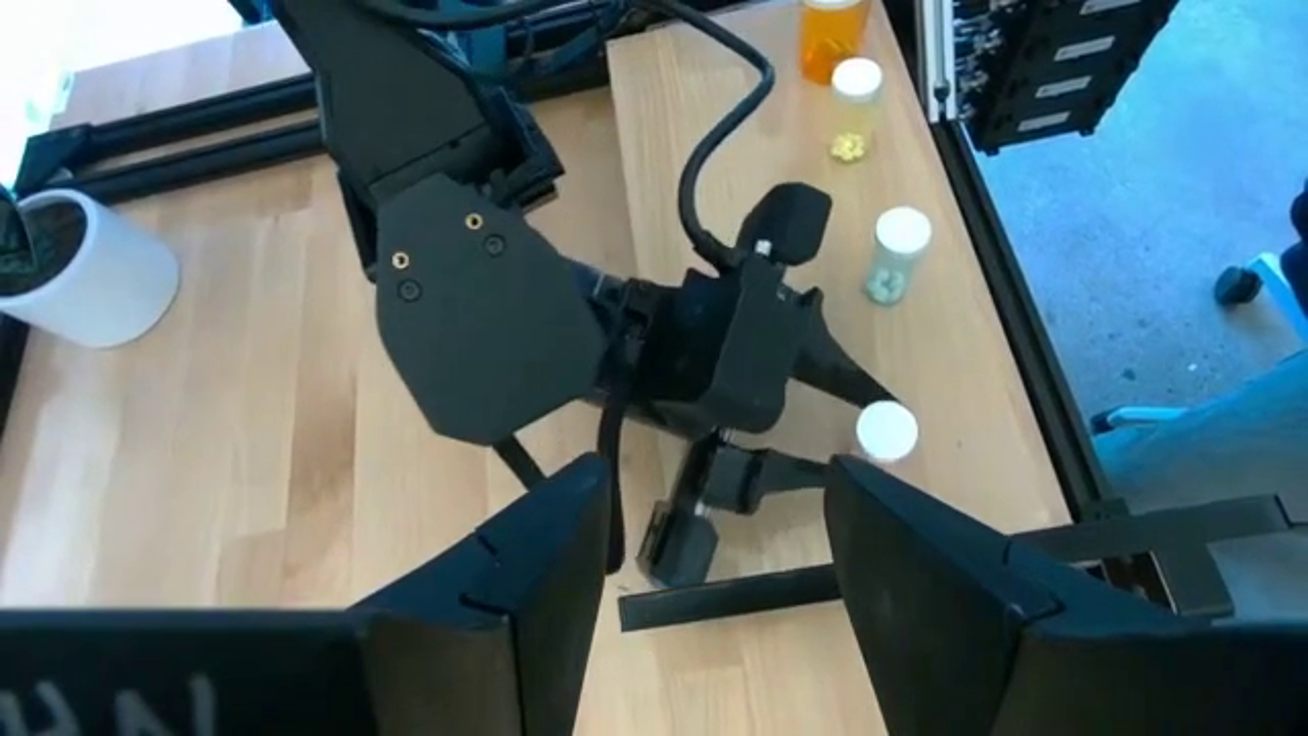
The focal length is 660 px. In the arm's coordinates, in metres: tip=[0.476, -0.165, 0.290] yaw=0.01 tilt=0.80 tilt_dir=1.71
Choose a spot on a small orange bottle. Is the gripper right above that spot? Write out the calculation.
Small orange bottle: pixel (820, 58)
Spot straight below the gripper: (754, 631)
Gap right in the image ≈ 0.067 m
Gap up in the image ≈ 0.339 m
Image right, in the arm's axes = (cos(yaw), sin(yaw)) = (cos(0.01), sin(0.01)) = (1.000, 0.010)
Image up, in the arm's axes = (-sin(yaw), cos(yaw)) = (-0.010, 1.000)
Move = gap right · image right + gap up · image up = 0.067 · (1.000, 0.010) + 0.339 · (-0.010, 1.000) = (0.064, 0.340) m
New position = tip + move = (0.476, -0.165) + (0.064, 0.340) = (0.540, 0.175) m
Distance to move = √(0.064² + 0.340²) = 0.346 m
Lined up (within 0.02 m)? 0.346 ≥ 0.02, so no
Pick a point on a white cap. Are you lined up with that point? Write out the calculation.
White cap: pixel (888, 422)
Spot straight below the gripper: (754, 631)
Gap right in the image ≈ 0.067 m
Gap up in the image ≈ 0.078 m
Image right, in the arm's axes = (cos(yaw), sin(yaw)) = (cos(0.01), sin(0.01)) = (1.000, 0.010)
Image up, in the arm's axes = (-sin(yaw), cos(yaw)) = (-0.010, 1.000)
Move = gap right · image right + gap up · image up = 0.067 · (1.000, 0.010) + 0.078 · (-0.010, 1.000) = (0.066, 0.079) m
New position = tip + move = (0.476, -0.165) + (0.066, 0.079) = (0.542, -0.086) m
Distance to move = √(0.066² + 0.079²) = 0.103 m
Lined up (within 0.02 m)? 0.103 ≥ 0.02, so no
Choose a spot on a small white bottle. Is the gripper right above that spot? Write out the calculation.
Small white bottle: pixel (902, 236)
Spot straight below the gripper: (754, 631)
Gap right in the image ≈ 0.087 m
Gap up in the image ≈ 0.172 m
Image right, in the arm's axes = (cos(yaw), sin(yaw)) = (cos(0.01), sin(0.01)) = (1.000, 0.010)
Image up, in the arm's axes = (-sin(yaw), cos(yaw)) = (-0.010, 1.000)
Move = gap right · image right + gap up · image up = 0.087 · (1.000, 0.010) + 0.172 · (-0.010, 1.000) = (0.085, 0.173) m
New position = tip + move = (0.476, -0.165) + (0.085, 0.173) = (0.561, 0.008) m
Distance to move = √(0.085² + 0.173²) = 0.193 m
Lined up (within 0.02 m)? 0.193 ≥ 0.02, so no
